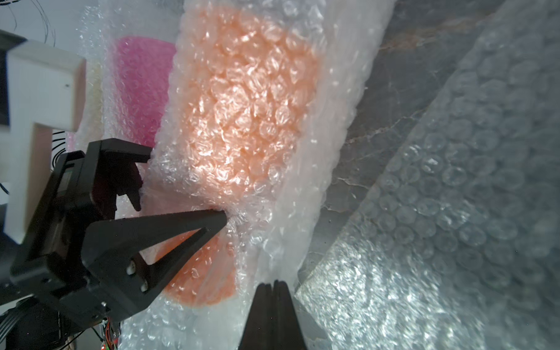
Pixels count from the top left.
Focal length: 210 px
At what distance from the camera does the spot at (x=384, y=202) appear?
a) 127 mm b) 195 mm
a) 127 mm
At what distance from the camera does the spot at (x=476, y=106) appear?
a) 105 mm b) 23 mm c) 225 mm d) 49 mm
a) 105 mm
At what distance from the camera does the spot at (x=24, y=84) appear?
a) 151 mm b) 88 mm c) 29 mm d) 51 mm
b) 88 mm
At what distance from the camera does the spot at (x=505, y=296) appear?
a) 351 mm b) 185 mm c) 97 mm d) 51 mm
c) 97 mm
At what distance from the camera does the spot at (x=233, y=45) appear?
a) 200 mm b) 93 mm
b) 93 mm
